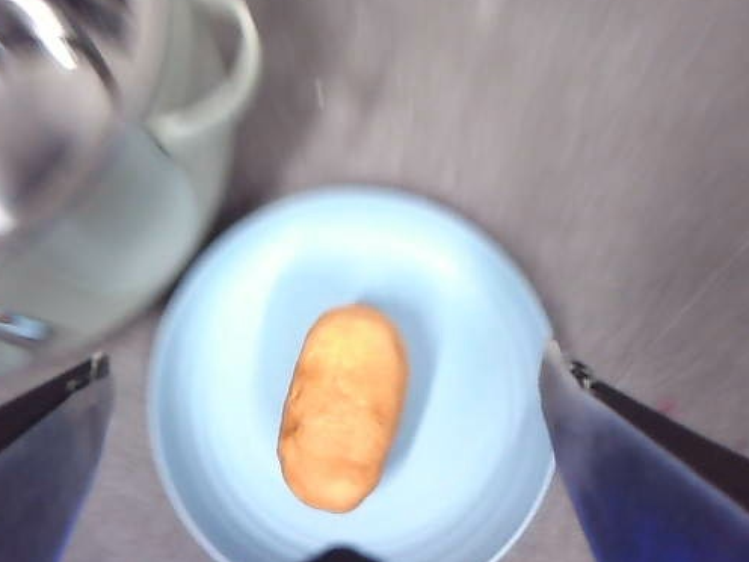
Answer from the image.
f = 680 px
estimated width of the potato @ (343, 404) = 5.2 cm.
